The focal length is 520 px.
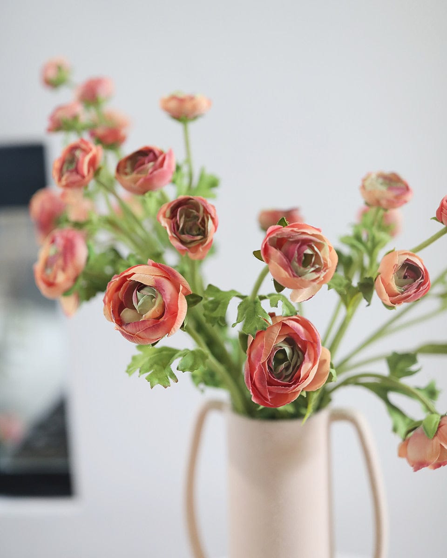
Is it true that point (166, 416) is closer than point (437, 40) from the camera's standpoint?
No

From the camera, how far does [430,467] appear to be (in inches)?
17.3

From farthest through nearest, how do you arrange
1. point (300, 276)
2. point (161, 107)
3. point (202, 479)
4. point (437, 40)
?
point (202, 479), point (437, 40), point (161, 107), point (300, 276)

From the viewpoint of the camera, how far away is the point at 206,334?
0.54 metres

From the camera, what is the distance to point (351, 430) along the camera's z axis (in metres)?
1.03

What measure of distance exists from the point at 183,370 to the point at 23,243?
3.04ft

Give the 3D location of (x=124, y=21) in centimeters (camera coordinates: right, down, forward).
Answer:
(-20, -51, 104)

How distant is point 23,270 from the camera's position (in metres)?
1.24

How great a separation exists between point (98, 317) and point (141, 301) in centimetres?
78

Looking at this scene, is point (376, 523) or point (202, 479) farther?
point (202, 479)

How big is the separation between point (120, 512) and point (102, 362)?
0.35 meters

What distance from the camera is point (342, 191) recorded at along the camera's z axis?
97cm

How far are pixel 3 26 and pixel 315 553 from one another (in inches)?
45.0

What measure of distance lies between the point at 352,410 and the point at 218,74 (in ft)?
2.30

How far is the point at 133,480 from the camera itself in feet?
3.80

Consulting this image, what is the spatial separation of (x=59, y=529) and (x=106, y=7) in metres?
1.16

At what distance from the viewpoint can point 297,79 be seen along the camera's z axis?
97 cm

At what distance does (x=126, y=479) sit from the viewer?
3.82ft

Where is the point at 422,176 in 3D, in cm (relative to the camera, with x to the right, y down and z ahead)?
(36, -18, 93)

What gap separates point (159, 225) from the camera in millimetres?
583

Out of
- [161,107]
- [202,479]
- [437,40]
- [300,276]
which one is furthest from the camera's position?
[202,479]

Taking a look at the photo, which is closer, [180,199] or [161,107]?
[180,199]

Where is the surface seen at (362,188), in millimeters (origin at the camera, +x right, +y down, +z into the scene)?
(133, -87, 500)
